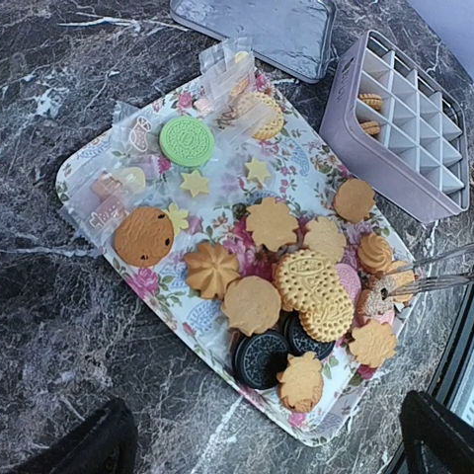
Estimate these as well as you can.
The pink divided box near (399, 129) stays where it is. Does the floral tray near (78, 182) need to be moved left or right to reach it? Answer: right
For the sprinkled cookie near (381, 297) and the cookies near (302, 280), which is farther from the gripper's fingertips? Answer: the sprinkled cookie
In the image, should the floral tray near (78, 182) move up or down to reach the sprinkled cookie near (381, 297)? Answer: down
